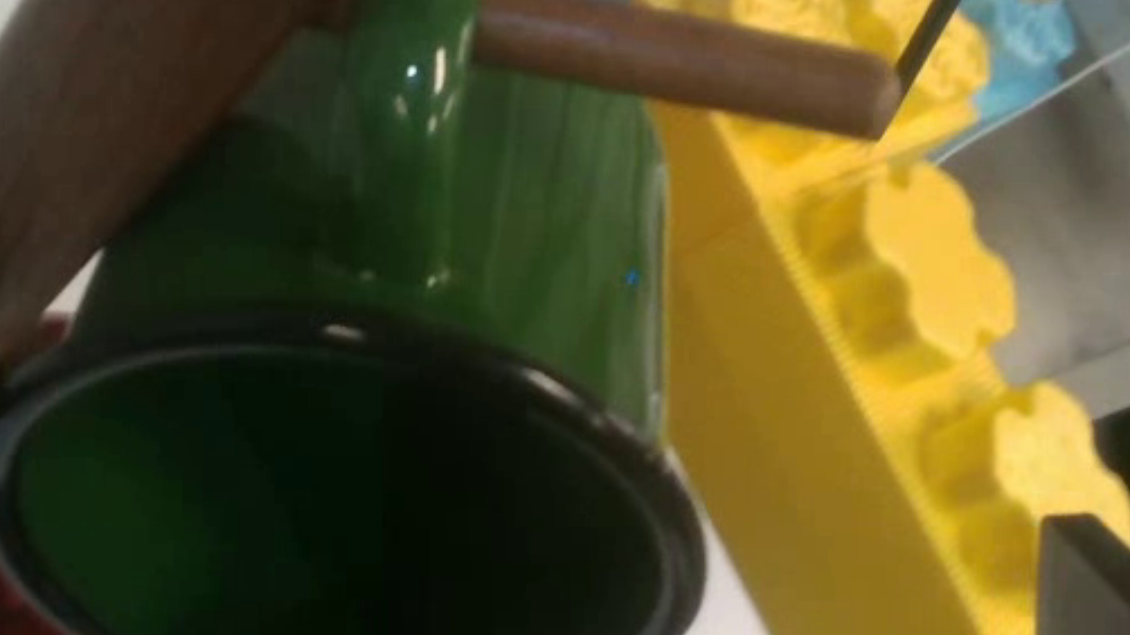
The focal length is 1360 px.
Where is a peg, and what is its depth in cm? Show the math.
Location: (683, 57)
Opposite edges: (481, 20), (899, 99)
Apparent size = √((899 − 481)² + (99 − 20)²) = 425 px
Actual size ≈ 4.6 cm
Depth = focal length × actual size / apparent size = 1360 × 4.6 / 425 = 14.7 cm
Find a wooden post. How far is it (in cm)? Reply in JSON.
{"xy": [111, 102], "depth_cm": 15.7}
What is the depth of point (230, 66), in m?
0.15
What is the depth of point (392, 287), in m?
0.15
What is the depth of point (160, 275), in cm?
16.1
